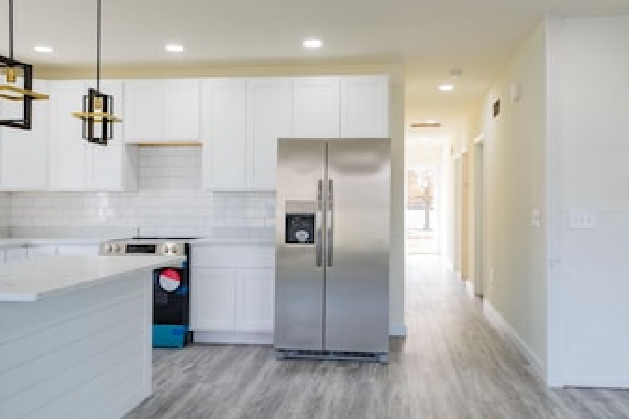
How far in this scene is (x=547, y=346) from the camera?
3.76 m

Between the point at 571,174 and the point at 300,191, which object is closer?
the point at 571,174

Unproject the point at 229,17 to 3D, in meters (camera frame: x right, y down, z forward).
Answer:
(-0.63, -1.44, 3.99)

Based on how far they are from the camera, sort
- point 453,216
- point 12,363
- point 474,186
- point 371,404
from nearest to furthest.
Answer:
point 12,363
point 371,404
point 474,186
point 453,216

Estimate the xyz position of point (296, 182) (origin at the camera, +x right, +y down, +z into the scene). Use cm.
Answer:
(-14, -24, 454)

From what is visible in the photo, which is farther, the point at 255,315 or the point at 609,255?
the point at 255,315

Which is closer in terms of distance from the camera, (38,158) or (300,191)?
(300,191)

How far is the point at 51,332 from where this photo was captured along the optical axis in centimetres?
269

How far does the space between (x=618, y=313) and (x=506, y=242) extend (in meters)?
1.57

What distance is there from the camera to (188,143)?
5.27 m

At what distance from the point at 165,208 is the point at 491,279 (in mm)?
3693

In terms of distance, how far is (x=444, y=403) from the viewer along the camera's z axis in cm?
353

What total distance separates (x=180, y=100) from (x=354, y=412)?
130 inches

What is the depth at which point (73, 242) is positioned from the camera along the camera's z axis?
5.11 m

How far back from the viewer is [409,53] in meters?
4.75

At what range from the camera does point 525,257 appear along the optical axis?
440cm

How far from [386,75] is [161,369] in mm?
3125

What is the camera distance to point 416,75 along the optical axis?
562 centimetres

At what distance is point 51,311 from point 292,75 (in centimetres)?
326

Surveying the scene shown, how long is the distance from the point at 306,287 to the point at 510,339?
2049 millimetres

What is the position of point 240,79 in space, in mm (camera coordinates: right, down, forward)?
(-680, -1227, 5020)

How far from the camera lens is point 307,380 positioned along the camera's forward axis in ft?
13.2

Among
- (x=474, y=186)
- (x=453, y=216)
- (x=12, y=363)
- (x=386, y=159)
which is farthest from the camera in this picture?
(x=453, y=216)
